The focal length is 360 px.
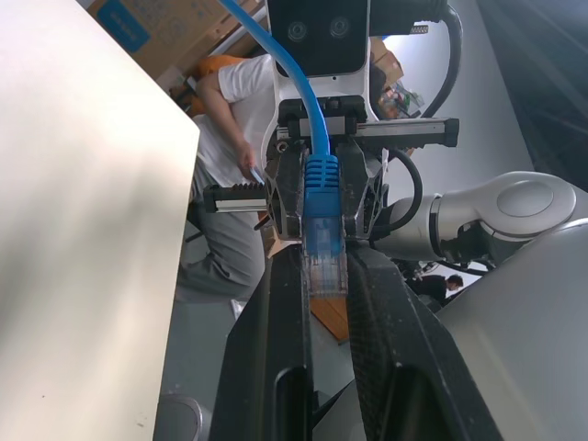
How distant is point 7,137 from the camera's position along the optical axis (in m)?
0.257

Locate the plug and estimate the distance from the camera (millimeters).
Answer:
(323, 260), 89 millimeters

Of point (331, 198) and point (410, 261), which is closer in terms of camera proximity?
point (331, 198)

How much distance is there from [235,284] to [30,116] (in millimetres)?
868

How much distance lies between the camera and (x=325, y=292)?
0.282 feet

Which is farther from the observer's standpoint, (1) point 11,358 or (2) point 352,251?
(1) point 11,358

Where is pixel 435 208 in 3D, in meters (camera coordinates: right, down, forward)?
(0.127, -0.013, 0.322)

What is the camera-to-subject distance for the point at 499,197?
11.56 inches

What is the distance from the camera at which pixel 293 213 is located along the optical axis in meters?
0.100

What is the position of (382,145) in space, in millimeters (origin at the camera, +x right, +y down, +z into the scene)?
(40, -35, 164)

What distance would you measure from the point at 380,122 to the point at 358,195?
0.075 meters

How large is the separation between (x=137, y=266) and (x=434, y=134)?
0.245 meters

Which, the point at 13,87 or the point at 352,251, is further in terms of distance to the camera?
the point at 13,87

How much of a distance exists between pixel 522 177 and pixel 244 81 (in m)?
1.018

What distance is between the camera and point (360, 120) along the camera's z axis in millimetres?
165

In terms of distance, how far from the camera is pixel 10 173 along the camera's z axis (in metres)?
0.243

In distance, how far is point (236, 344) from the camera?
0.065 m

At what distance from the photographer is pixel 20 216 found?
23.0 cm
